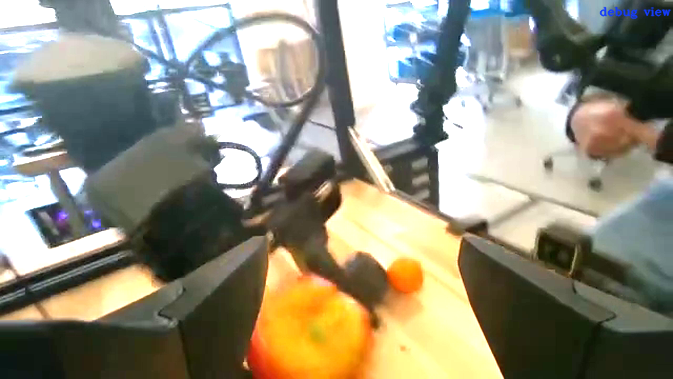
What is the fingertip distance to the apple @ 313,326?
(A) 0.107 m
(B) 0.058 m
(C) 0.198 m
B
